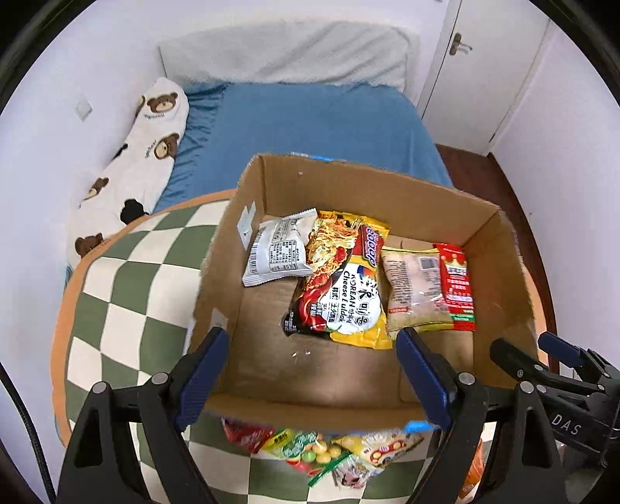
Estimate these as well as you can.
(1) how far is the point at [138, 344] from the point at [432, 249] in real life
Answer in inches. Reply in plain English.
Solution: A string stretched from the point at [432, 249] to the point at [138, 344] would measure 16.6in.
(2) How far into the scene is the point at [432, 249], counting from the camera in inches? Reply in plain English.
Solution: The point at [432, 249] has a depth from the camera of 12.3in.
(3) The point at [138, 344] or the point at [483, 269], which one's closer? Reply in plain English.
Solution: The point at [483, 269] and the point at [138, 344] differ in depth, and the closer of them is the point at [138, 344].
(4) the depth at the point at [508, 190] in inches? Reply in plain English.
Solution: The point at [508, 190] lies at roughly 59.6in from the camera.
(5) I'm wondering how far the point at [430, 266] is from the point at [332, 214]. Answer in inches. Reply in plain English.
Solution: The Euclidean distance from the point at [332, 214] to the point at [430, 266] measures 5.7in.
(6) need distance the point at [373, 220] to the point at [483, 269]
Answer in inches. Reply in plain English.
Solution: The point at [373, 220] and the point at [483, 269] are 7.2in apart.
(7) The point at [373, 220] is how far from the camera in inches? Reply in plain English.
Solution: Along the camera's viewing axis, the point at [373, 220] is 12.1in out.
